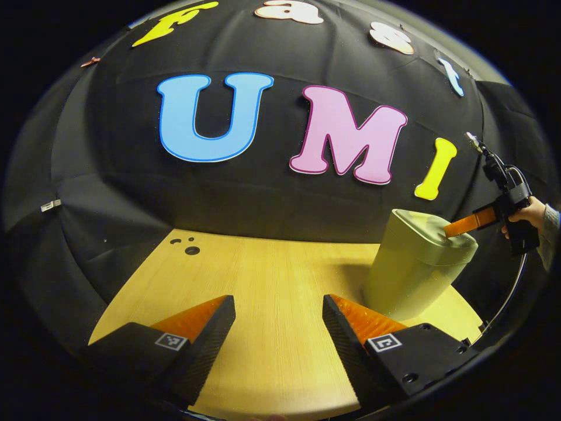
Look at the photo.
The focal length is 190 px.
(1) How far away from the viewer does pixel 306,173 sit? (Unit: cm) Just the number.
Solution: 53.8
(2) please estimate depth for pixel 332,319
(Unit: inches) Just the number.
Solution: 4.3
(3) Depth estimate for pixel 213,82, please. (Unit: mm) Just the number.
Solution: 352
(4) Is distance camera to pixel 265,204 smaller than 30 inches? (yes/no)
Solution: Yes.
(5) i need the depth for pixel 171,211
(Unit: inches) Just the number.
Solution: 22.5
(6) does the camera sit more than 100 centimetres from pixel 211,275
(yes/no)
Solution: No.
